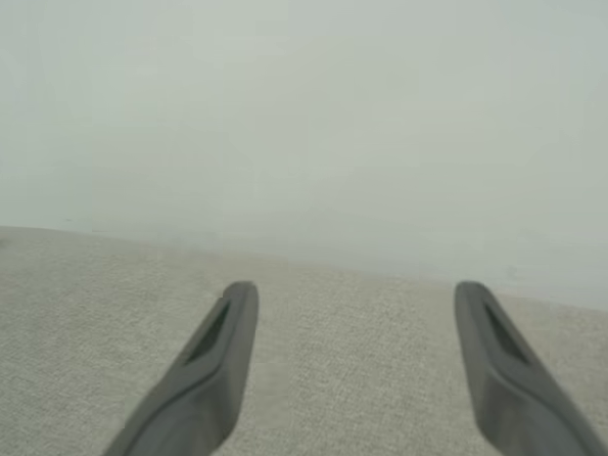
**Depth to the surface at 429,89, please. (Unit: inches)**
18.0 in.

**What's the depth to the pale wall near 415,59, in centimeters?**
45.6 cm.

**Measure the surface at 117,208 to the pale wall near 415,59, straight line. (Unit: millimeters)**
455 mm.

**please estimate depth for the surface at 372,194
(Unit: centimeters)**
52.0 cm.

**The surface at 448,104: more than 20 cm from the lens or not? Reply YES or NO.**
YES.

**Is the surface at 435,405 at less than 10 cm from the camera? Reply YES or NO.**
NO.

